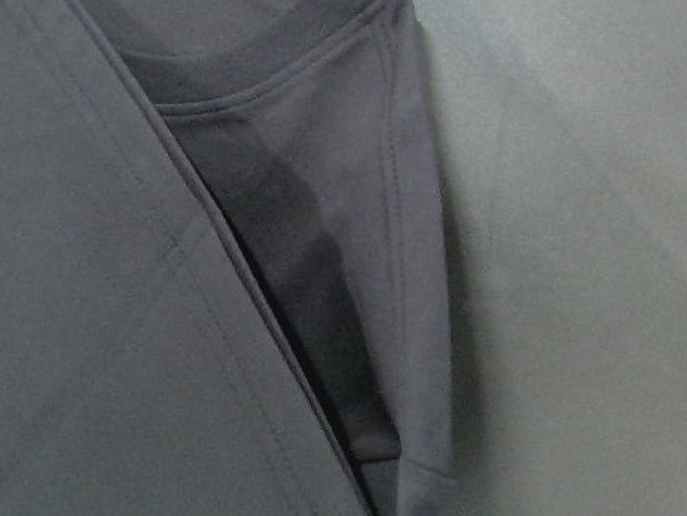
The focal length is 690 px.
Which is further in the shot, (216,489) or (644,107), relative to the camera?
(216,489)

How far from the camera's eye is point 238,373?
0.229 meters

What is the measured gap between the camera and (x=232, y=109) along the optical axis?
228 millimetres

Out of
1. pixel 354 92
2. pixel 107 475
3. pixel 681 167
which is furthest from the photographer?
pixel 107 475

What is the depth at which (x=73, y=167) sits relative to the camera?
246 millimetres

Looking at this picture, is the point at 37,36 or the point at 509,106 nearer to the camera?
the point at 509,106

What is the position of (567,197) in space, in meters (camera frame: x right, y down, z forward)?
(0.065, -0.018, 0.200)

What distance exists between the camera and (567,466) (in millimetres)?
198

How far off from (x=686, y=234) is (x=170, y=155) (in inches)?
6.43

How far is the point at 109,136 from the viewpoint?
242 millimetres

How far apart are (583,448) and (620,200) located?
0.072 meters

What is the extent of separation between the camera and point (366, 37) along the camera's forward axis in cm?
21.6

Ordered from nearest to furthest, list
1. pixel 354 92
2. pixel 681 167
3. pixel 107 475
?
pixel 681 167 → pixel 354 92 → pixel 107 475

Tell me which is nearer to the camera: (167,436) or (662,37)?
(662,37)

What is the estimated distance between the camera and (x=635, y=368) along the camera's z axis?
19.4 centimetres

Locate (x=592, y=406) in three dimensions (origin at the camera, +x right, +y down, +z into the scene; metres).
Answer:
(0.071, 0.042, 0.197)

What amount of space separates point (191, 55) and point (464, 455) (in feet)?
0.513

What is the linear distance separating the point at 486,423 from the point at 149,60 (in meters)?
0.163

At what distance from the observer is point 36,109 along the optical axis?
0.818 feet

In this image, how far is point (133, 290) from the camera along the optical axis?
0.239 meters

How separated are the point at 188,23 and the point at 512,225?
0.128 meters

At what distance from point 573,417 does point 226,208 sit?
0.127 metres

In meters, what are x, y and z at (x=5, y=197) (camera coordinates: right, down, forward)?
(-0.124, -0.022, 0.252)
